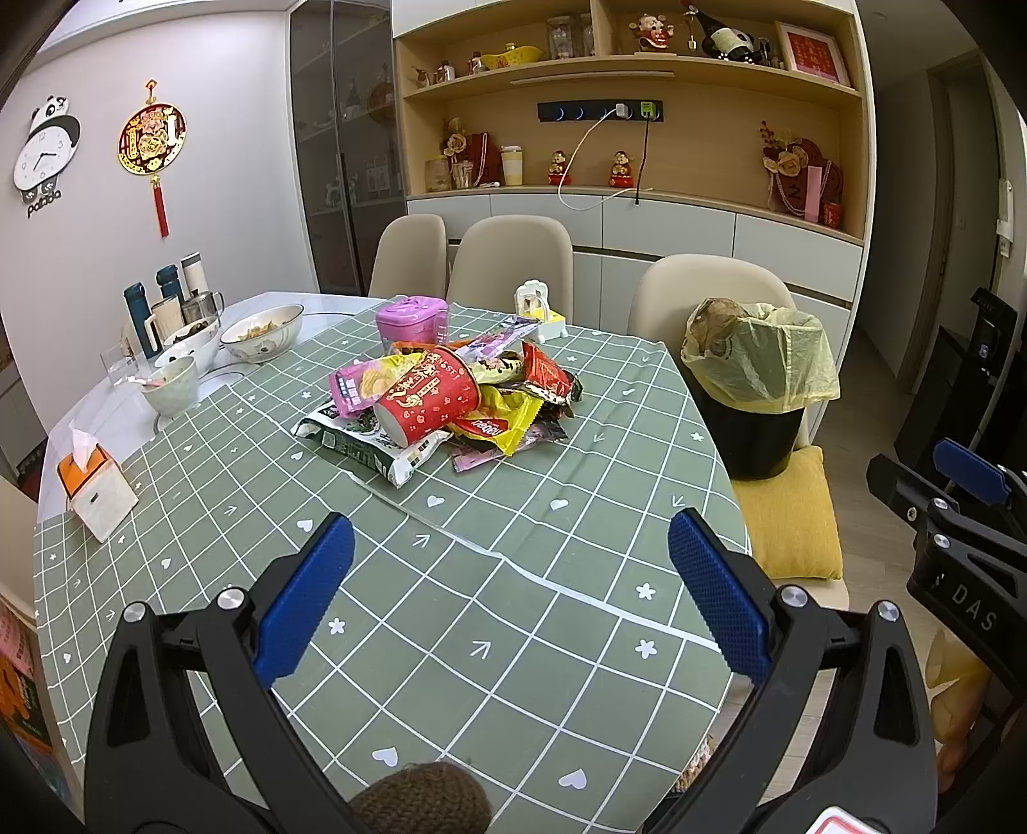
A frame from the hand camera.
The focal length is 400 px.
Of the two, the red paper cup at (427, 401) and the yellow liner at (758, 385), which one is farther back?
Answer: The yellow liner is the farther one.
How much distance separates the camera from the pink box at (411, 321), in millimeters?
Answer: It's roughly 468mm from the lens.
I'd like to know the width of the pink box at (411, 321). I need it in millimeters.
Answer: About 94mm across.
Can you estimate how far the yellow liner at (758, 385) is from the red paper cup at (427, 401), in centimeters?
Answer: Around 46.5cm, point to point.
